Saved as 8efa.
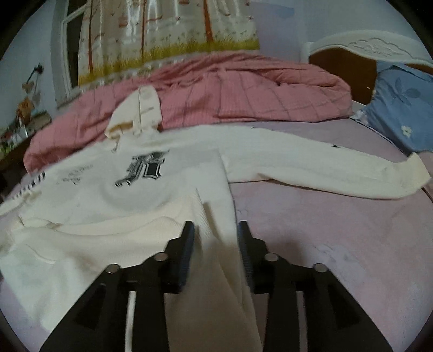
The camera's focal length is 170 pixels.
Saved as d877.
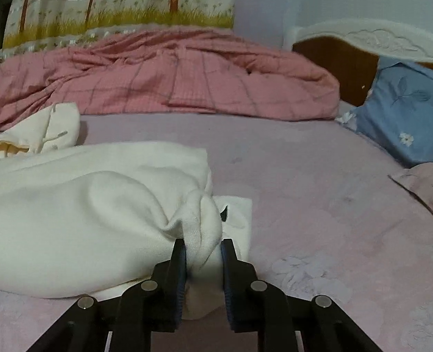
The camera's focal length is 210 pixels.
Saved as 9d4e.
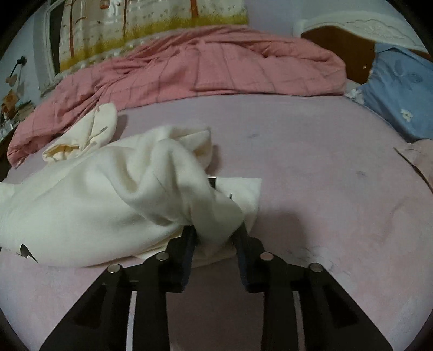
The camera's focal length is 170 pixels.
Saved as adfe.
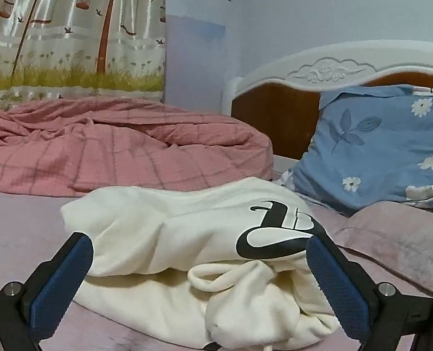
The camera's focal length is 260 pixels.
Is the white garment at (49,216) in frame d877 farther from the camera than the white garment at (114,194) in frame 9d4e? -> yep
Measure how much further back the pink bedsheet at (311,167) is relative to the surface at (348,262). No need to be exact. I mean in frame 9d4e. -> 4 in
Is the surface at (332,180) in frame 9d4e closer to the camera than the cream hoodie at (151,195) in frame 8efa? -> yep
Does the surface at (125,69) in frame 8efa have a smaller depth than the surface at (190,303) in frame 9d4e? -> nope
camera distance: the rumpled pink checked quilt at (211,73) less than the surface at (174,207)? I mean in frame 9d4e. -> nope
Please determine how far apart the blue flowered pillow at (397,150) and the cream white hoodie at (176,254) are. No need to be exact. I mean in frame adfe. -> 23 in
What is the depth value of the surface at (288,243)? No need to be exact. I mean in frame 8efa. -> 6 in
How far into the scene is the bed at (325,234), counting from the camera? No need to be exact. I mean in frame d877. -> 8 in
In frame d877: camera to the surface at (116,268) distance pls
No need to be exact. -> 4 in
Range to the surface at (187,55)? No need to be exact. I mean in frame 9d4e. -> 15 in
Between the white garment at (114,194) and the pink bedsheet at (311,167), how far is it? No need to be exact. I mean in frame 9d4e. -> 8 in
